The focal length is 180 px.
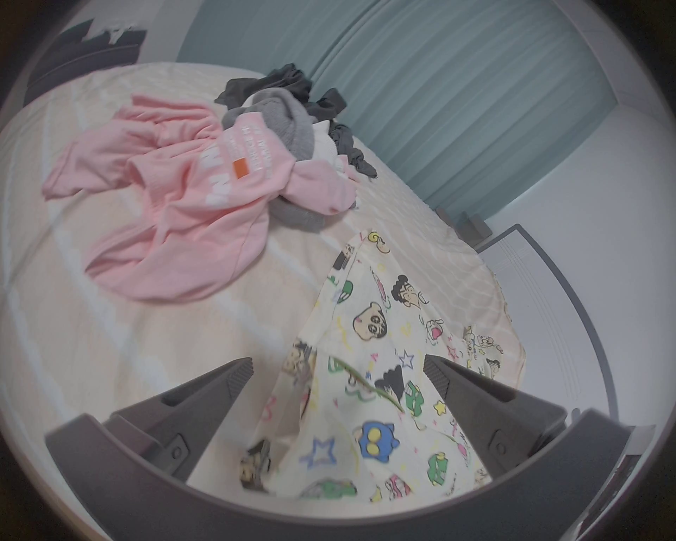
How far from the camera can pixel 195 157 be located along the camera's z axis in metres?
0.13

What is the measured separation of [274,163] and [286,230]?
3.31 inches

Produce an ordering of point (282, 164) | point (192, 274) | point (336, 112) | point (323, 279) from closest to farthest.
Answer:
point (192, 274) → point (282, 164) → point (323, 279) → point (336, 112)

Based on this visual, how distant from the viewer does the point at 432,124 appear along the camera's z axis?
3.087 feet

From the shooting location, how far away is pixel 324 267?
21.8cm

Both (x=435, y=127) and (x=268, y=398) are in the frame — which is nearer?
(x=268, y=398)

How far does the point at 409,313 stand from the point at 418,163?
1.33 meters

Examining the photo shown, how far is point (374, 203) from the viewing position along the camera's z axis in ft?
1.46

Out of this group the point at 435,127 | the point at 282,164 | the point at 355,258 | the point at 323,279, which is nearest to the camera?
the point at 282,164

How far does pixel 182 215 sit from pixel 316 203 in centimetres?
13.6

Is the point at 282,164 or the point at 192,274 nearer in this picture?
the point at 192,274

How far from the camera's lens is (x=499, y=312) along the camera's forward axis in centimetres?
47.5

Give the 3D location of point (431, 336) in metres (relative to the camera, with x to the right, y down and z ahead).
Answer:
(0.155, 0.108, 0.266)

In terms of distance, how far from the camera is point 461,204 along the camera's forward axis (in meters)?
1.29

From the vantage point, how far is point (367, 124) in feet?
3.45

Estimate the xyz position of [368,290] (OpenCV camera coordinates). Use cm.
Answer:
(4.0, 2.5, 22.4)

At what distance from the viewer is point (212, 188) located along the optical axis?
0.396 ft

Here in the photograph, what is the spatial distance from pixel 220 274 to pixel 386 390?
0.614 feet

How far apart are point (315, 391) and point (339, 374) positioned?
28 millimetres

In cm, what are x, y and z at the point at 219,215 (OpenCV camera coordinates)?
(-9.7, -4.6, 13.0)

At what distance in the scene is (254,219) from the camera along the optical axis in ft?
0.49

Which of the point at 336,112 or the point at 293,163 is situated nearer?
the point at 293,163

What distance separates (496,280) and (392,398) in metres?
0.94
